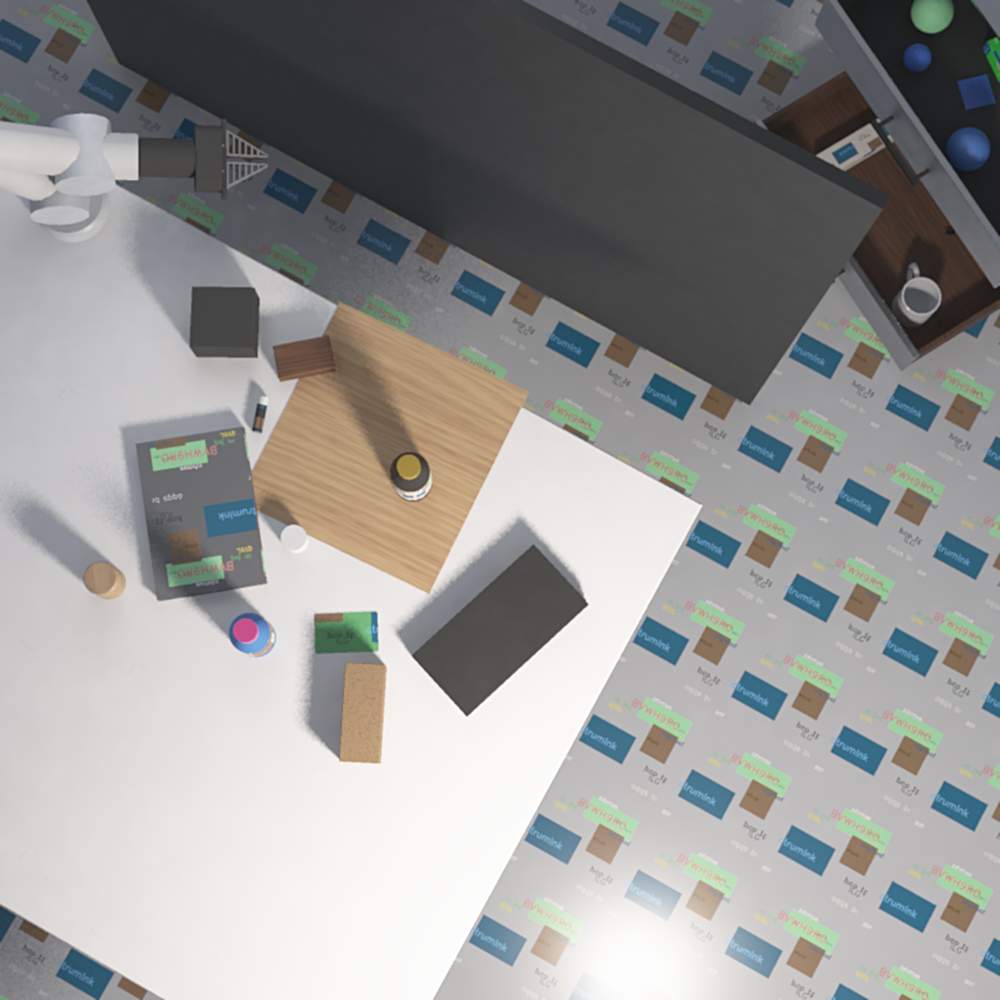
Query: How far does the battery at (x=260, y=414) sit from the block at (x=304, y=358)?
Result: 0.10 metres
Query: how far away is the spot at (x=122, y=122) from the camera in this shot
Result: 3.42 metres
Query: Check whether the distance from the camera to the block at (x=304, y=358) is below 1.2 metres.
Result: No
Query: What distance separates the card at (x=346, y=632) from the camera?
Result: 2.49 metres
